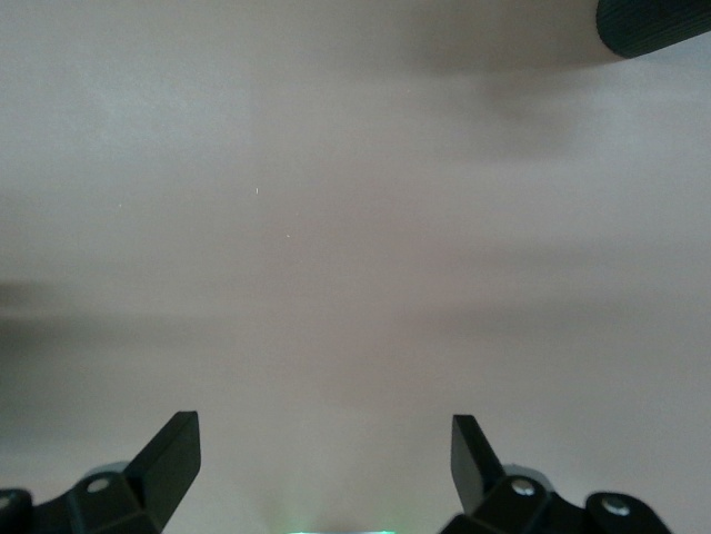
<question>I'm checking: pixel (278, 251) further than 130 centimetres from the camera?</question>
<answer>Nope.</answer>
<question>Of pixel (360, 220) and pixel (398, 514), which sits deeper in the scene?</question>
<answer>Pixel (398, 514).</answer>
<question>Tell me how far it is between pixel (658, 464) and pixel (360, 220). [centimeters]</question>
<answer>58 centimetres.</answer>
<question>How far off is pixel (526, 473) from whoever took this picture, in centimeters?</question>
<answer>64 centimetres.</answer>
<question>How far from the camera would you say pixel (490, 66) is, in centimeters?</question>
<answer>50 centimetres.</answer>
